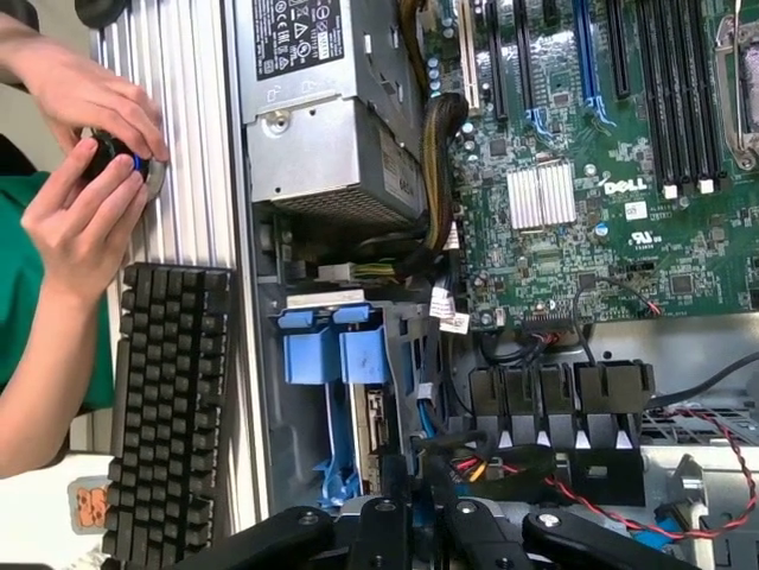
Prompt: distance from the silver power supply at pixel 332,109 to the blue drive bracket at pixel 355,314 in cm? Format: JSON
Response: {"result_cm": 10.2}

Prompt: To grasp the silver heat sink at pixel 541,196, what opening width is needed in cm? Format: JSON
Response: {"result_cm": 4.2}

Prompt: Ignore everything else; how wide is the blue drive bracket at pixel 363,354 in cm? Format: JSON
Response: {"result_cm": 2.3}

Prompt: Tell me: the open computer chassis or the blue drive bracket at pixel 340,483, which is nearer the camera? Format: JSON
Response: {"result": "blue drive bracket"}

